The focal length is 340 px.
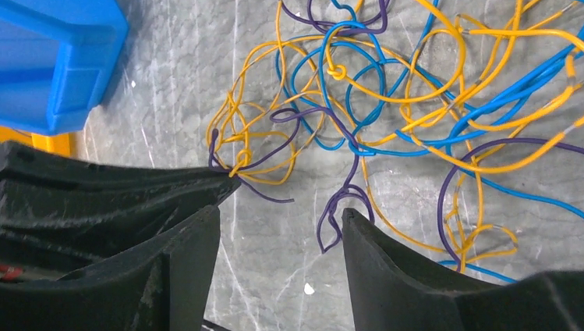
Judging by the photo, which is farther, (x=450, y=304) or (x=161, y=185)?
(x=161, y=185)

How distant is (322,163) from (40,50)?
1.166 feet

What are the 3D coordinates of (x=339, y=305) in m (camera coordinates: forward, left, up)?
(0.229, -0.032, -0.096)

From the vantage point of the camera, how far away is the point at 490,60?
13.4 cm

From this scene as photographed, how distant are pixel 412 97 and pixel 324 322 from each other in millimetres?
173

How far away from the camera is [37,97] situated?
13.50 inches

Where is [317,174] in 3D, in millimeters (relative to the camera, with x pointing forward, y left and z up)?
(209, -16, -6)

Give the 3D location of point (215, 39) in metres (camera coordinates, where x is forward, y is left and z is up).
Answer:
(0.233, 0.053, 0.086)

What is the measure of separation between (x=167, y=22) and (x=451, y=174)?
231 mm

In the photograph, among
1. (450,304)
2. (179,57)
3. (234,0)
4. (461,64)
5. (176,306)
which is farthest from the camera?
(179,57)

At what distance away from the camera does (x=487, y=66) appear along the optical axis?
13.5 cm

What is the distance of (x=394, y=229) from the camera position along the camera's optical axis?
18.6cm

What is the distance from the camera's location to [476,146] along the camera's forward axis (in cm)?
14.8

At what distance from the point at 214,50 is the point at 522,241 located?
0.212 m

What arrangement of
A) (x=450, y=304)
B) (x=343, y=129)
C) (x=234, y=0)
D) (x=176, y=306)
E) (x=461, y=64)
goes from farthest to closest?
1. (x=234, y=0)
2. (x=343, y=129)
3. (x=461, y=64)
4. (x=176, y=306)
5. (x=450, y=304)

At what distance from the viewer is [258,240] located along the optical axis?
0.872 ft

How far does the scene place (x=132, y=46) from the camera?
11.93 inches

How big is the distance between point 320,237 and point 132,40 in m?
0.239

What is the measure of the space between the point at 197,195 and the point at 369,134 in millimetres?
106

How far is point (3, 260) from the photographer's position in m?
0.138

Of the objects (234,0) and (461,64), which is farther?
(234,0)

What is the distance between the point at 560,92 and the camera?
125mm

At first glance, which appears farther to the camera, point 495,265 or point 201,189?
point 201,189
